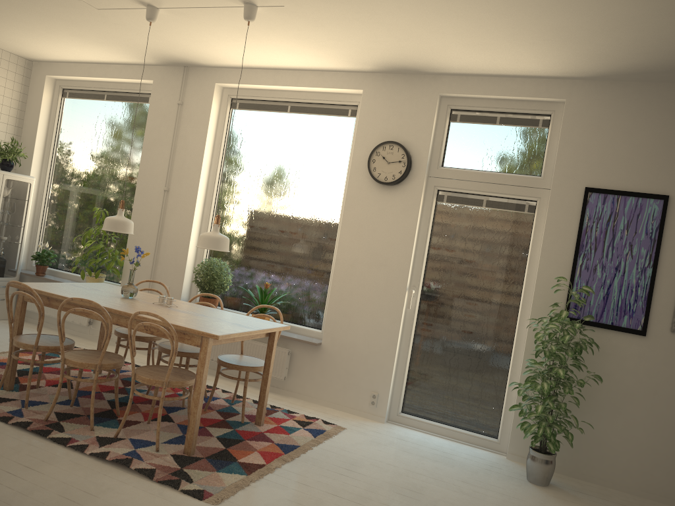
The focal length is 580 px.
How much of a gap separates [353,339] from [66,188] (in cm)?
389

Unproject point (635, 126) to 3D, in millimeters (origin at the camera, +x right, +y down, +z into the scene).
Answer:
(2144, -876, 4201)

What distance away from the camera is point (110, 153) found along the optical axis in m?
6.39

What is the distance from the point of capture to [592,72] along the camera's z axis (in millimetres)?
4167

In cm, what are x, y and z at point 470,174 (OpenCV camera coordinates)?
(108, -60, 473)

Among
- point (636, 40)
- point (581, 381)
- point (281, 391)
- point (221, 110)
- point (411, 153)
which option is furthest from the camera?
point (221, 110)

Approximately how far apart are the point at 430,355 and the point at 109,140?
417 centimetres

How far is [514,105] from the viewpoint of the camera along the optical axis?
463 centimetres

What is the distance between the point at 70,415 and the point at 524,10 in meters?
3.76

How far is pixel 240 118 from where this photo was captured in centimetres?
575

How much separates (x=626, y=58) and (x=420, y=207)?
1809 mm

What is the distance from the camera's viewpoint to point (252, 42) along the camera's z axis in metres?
4.74

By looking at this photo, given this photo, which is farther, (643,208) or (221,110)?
(221,110)

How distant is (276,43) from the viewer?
4.67m

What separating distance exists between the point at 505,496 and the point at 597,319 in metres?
1.43

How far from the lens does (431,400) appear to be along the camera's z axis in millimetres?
4789

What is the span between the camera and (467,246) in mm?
4743

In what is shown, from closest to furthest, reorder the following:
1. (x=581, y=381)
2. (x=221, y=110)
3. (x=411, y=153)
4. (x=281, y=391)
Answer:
(x=581, y=381) → (x=411, y=153) → (x=281, y=391) → (x=221, y=110)

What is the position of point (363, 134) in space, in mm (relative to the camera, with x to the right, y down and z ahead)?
(224, -982, 5033)

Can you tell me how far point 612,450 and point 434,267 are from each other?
6.07 feet

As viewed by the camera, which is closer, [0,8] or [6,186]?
[0,8]

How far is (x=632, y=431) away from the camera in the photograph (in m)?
4.10

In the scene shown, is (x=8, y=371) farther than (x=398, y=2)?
Yes
